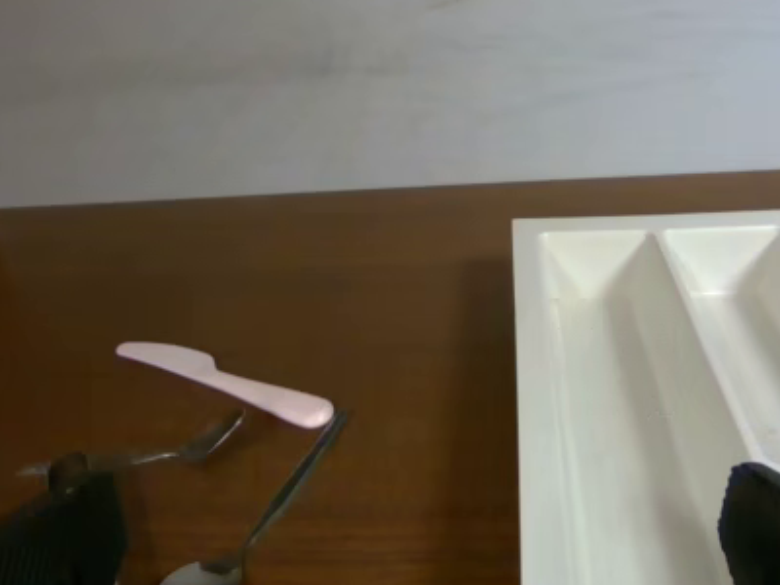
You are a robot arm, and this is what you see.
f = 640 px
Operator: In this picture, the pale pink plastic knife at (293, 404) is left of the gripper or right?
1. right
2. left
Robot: 2
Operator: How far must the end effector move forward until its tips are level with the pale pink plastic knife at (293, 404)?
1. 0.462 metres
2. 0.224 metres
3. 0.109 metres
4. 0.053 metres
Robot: 2
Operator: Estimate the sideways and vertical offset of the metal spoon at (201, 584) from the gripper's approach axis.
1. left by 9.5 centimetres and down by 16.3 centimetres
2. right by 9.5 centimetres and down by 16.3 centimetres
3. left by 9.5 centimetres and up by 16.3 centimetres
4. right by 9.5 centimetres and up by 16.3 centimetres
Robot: 1
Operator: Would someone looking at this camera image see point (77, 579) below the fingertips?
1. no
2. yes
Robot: 2
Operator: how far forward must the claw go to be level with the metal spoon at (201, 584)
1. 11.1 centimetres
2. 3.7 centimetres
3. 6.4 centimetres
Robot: 1
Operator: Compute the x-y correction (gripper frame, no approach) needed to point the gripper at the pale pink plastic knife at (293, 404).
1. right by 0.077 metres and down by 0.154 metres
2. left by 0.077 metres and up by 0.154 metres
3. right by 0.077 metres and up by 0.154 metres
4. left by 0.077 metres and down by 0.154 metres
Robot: 4
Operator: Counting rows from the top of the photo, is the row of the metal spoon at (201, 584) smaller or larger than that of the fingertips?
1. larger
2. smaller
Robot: 1
